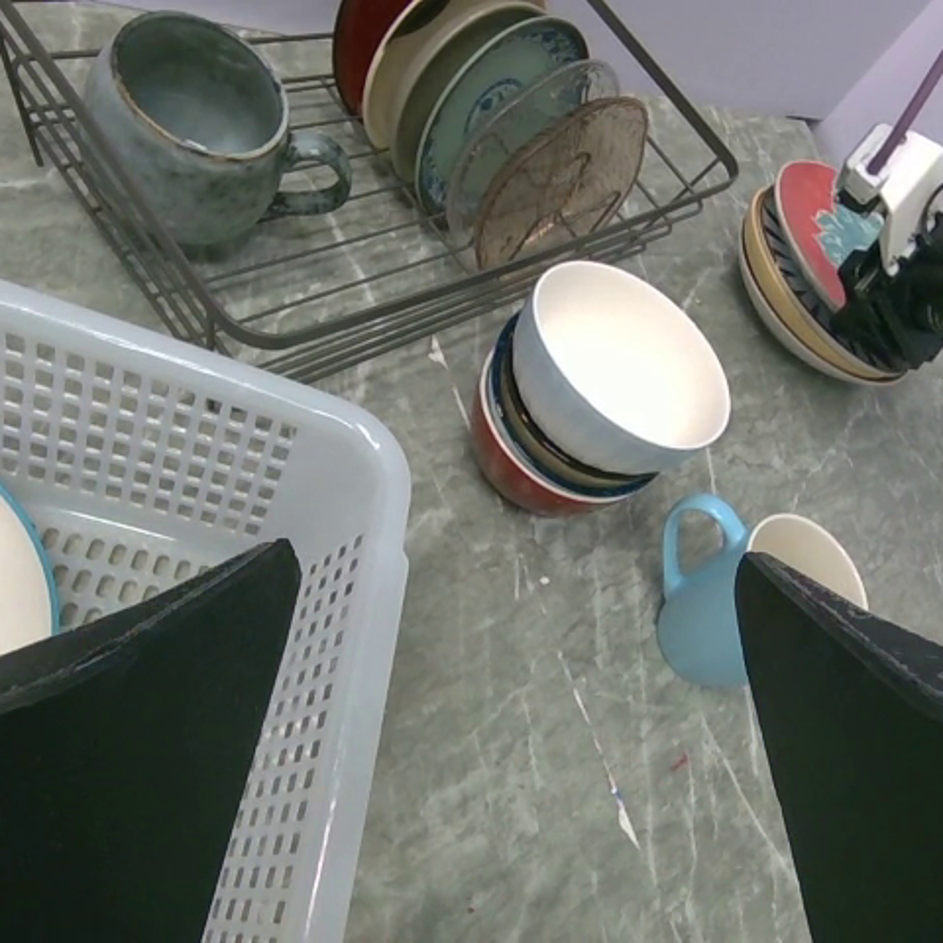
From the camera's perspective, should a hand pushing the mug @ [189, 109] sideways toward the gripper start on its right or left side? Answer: left
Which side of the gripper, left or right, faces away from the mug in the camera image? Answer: right
